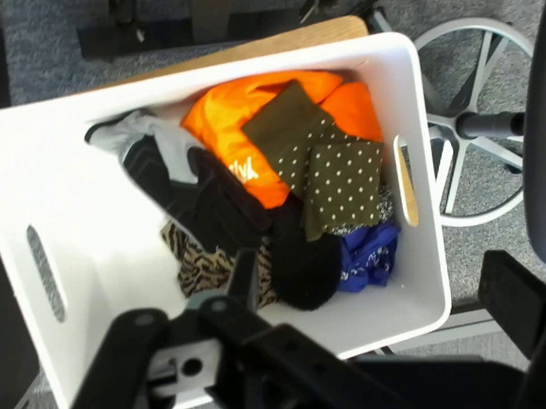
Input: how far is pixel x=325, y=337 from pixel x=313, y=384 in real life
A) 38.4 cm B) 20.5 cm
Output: A
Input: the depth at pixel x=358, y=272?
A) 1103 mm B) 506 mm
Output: B
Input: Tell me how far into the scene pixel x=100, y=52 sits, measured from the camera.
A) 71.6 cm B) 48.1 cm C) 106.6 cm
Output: C
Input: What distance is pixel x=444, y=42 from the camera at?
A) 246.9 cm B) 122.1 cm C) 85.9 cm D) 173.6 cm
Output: B
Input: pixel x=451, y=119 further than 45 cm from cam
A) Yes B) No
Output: A
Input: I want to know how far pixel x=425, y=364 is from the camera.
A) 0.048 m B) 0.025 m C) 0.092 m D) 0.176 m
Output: C
